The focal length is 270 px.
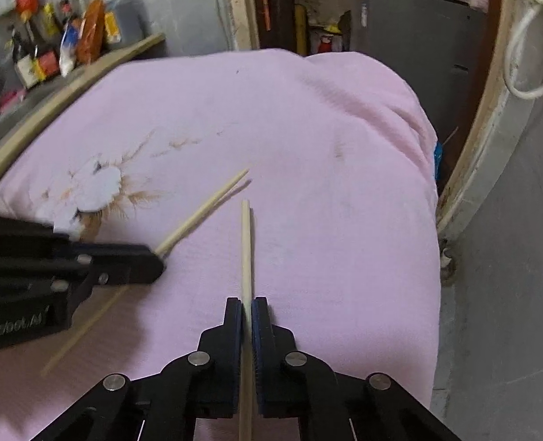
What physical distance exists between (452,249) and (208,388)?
3.750 feet

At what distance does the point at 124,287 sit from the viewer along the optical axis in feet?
0.461

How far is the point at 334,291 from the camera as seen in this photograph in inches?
5.15

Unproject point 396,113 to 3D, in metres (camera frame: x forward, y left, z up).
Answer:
(0.225, -0.120, 0.102)

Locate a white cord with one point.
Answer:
(537, 50)

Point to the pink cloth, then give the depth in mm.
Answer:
[333, 160], 189 mm

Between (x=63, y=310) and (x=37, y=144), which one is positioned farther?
(x=37, y=144)

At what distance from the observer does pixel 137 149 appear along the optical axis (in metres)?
0.220

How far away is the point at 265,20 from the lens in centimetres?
68.4

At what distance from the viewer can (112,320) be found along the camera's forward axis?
0.420ft

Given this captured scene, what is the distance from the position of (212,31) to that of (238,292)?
0.724 metres

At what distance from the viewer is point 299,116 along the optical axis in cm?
22.6

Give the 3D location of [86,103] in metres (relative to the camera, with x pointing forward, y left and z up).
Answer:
(0.315, 0.274, 0.184)

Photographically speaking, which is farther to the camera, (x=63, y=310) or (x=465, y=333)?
(x=465, y=333)

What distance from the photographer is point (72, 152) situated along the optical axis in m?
0.238

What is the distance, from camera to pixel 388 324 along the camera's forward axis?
0.386 ft

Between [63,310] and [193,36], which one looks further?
[193,36]

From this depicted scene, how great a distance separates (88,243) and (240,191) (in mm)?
102

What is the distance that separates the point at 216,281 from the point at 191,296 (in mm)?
16
